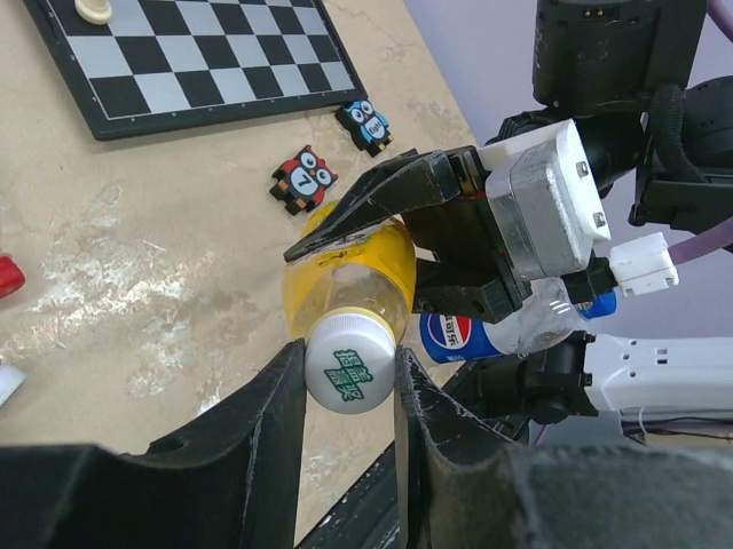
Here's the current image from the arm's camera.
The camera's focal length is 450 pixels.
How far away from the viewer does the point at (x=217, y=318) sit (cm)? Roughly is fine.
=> The camera is 38 centimeters from the point at (x=217, y=318).
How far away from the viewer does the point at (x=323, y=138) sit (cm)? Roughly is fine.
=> The camera is 51 centimeters from the point at (x=323, y=138).
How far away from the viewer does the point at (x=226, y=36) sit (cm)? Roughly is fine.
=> The camera is 44 centimeters from the point at (x=226, y=36).
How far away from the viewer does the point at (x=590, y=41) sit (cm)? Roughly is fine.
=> The camera is 20 centimeters from the point at (x=590, y=41).
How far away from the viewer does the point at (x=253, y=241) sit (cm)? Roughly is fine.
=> The camera is 42 centimeters from the point at (x=253, y=241).
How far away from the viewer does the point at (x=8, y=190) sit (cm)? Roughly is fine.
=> The camera is 31 centimeters from the point at (x=8, y=190).
